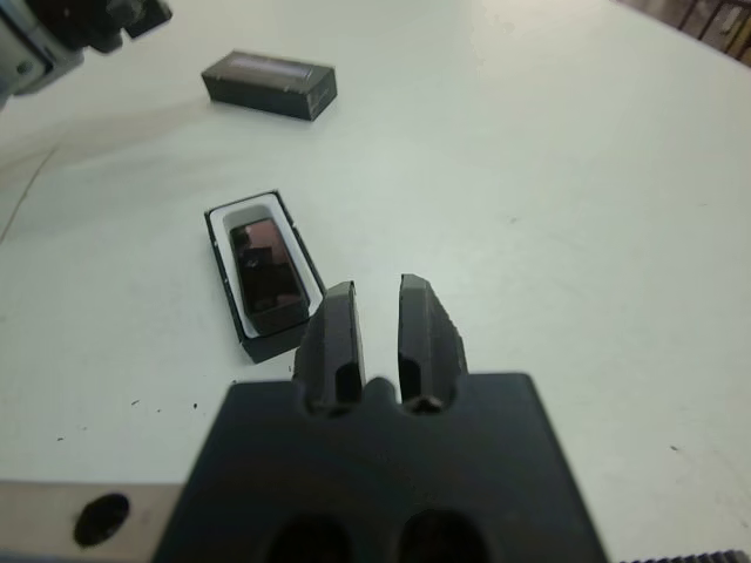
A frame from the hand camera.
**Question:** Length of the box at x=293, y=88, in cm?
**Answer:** 12.0 cm

